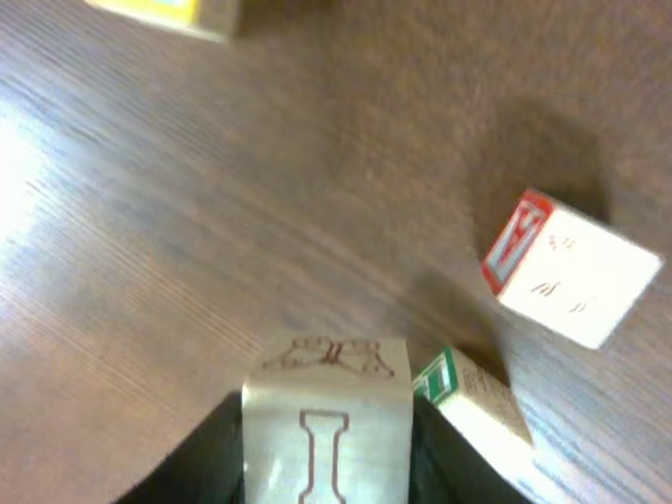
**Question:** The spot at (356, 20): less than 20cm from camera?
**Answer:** yes

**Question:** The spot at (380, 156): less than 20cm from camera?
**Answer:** yes

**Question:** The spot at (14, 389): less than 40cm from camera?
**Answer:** yes

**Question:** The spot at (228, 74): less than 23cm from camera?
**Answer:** yes

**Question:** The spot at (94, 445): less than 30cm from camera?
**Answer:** yes

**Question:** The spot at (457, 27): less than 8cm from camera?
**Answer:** no

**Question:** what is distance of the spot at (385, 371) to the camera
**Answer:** around 8.4cm

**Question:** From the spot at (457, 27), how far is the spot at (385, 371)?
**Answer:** around 10.7cm

